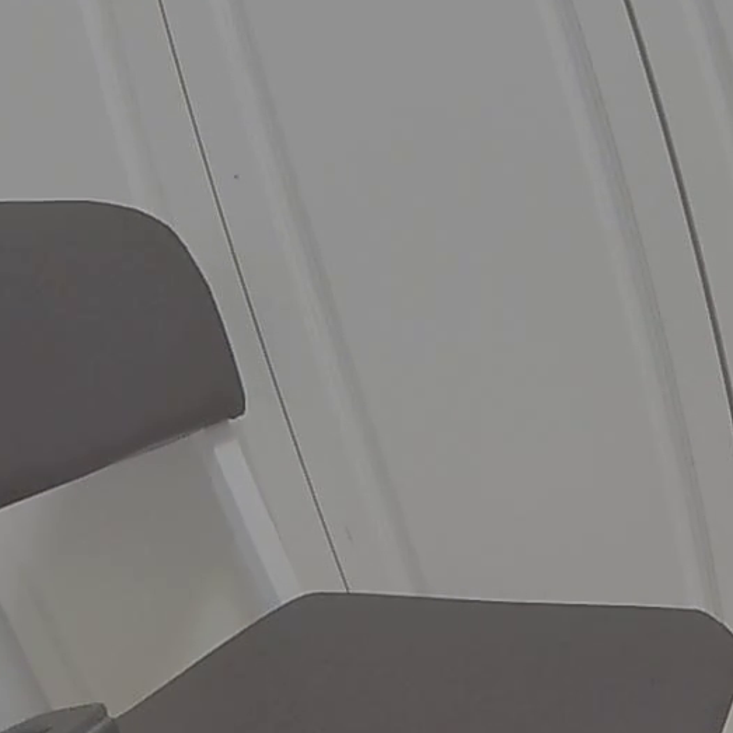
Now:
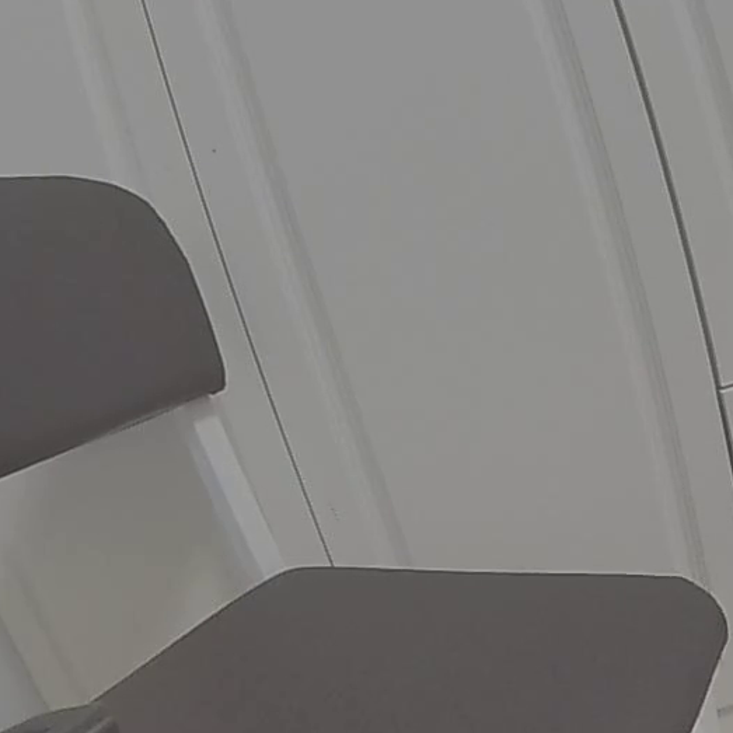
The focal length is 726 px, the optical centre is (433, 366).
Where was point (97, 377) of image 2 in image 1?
[118, 402]
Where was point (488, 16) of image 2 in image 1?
[509, 46]
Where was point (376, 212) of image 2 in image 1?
[396, 240]
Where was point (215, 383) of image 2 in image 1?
[234, 407]
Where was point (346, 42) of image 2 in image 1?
[369, 71]
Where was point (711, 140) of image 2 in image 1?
[729, 171]
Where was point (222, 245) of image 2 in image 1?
[242, 271]
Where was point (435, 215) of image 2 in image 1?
[455, 243]
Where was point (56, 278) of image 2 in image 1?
[79, 302]
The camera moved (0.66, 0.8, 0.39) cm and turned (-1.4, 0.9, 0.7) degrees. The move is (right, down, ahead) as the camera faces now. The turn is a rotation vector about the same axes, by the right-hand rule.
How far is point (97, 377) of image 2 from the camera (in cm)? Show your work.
In image 1: (118, 402)
Lens distortion: too large to triangulate
Depth by eye ≈ 49.4 cm
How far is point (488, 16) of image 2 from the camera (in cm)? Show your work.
In image 1: (509, 46)
Lens distortion: too large to triangulate
Depth by eye ≈ 58.6 cm
